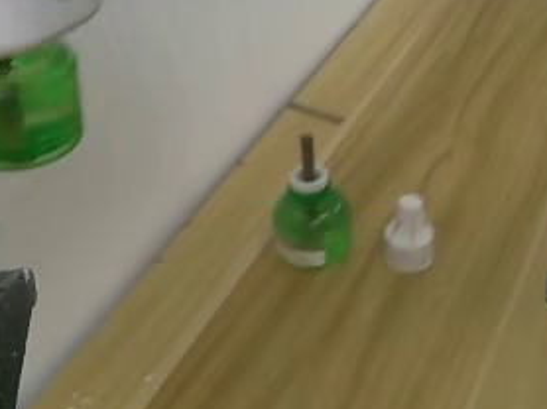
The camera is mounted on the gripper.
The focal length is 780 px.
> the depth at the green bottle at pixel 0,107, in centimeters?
roughly 20.8 cm
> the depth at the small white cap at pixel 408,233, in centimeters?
roughly 41.5 cm
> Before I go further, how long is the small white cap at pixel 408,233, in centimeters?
roughly 4.3 cm
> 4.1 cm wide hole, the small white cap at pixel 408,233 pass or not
yes
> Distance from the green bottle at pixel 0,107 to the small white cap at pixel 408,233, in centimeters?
roughly 26.3 cm
